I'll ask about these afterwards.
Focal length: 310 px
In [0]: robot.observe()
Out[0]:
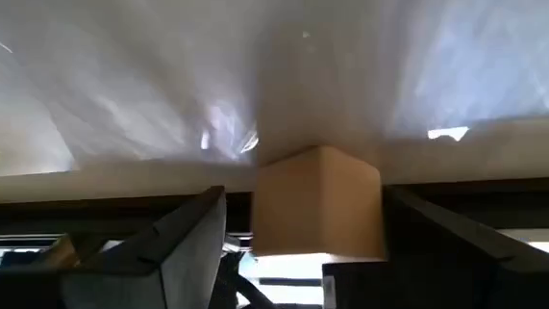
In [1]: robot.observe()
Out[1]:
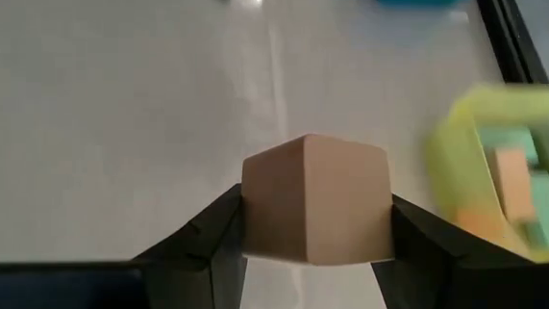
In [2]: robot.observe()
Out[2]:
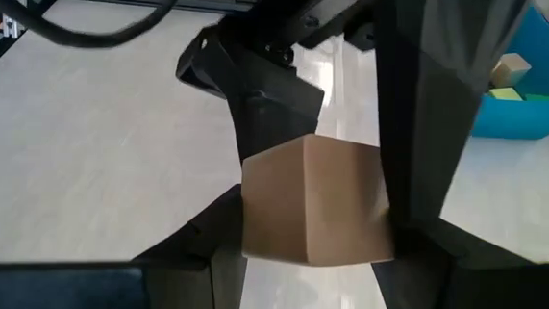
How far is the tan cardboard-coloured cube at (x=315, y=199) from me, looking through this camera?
7.1 centimetres
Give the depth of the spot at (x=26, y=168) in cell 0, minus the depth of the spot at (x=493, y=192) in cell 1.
-10.2 centimetres
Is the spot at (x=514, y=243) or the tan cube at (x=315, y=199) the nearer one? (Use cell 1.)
The tan cube at (x=315, y=199)
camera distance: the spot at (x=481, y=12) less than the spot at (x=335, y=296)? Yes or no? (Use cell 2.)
Yes
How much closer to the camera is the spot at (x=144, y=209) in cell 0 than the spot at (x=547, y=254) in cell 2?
14.1 centimetres
